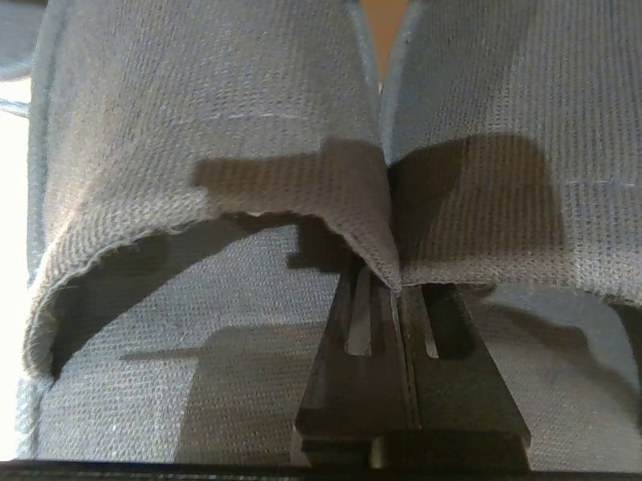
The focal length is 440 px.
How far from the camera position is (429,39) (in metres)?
0.13

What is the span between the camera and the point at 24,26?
24.6 centimetres

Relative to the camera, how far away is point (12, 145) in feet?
0.87

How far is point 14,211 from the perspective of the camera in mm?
326

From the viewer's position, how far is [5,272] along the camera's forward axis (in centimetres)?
32.1
